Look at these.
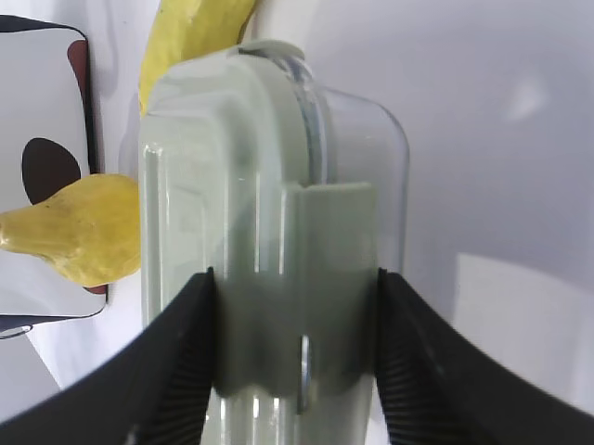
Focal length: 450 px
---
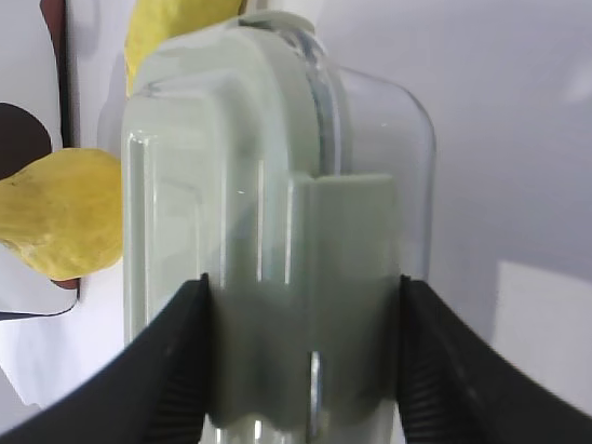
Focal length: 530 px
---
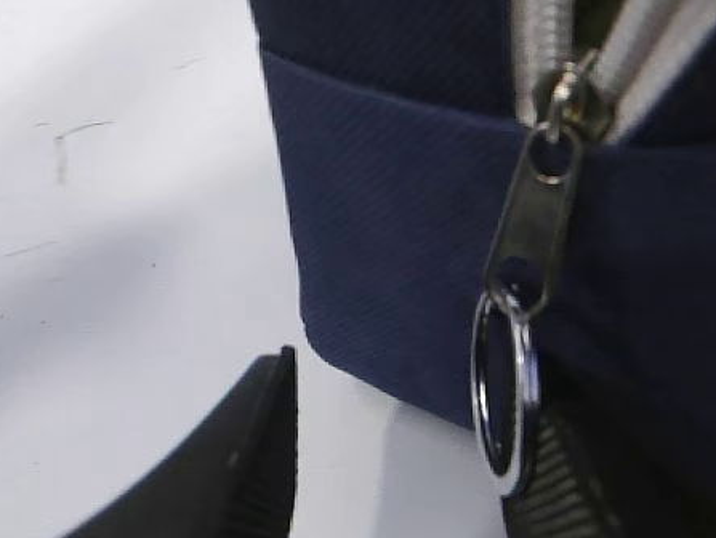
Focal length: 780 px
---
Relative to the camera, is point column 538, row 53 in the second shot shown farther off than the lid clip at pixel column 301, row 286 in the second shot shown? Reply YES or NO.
YES
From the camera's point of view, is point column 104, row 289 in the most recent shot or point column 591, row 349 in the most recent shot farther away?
Farther: point column 104, row 289 in the most recent shot
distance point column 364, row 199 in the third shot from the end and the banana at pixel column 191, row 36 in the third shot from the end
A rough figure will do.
Best guess: 137 mm.
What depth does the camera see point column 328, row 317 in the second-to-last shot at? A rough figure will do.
It's 97 mm away.
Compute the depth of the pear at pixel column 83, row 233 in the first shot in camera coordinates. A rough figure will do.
Roughly 269 mm from the viewpoint.
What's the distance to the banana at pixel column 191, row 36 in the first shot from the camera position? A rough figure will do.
It's roughly 199 mm from the lens.
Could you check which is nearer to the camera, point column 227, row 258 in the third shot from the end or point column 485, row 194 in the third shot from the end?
point column 227, row 258 in the third shot from the end
